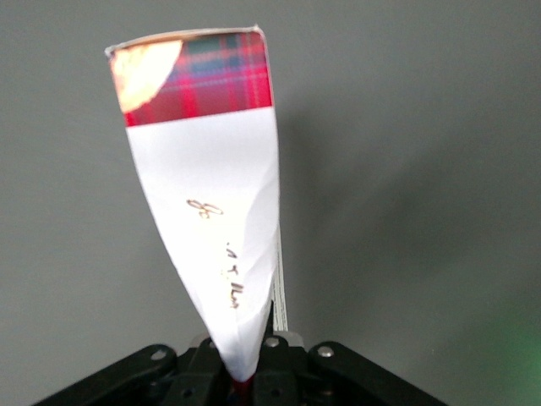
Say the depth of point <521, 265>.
I'd say 31.4 cm.
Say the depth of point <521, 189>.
I'd say 29.6 cm.
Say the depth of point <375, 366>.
I'd say 10.1 cm.
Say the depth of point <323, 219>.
I'd say 29.9 cm.
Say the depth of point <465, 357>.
I'd say 33.8 cm.
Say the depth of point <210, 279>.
I'd say 10.9 cm.
